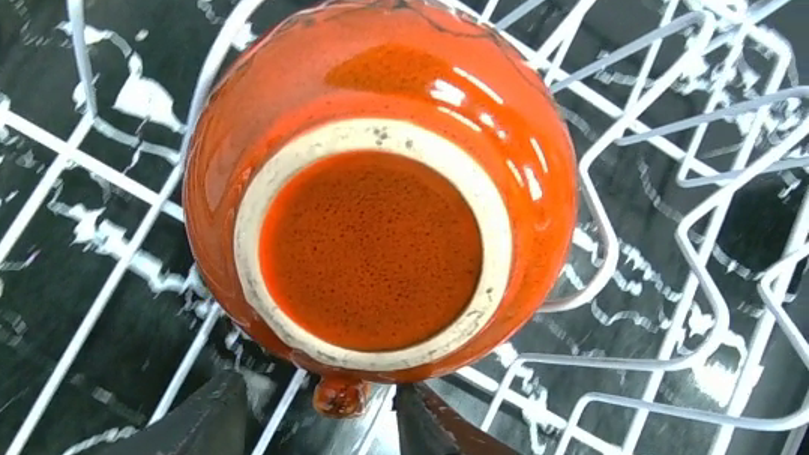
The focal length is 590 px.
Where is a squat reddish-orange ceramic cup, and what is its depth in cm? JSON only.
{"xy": [380, 171], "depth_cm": 9.6}
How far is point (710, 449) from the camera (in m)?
0.226
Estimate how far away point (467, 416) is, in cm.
20.8
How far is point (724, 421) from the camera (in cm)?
22.8
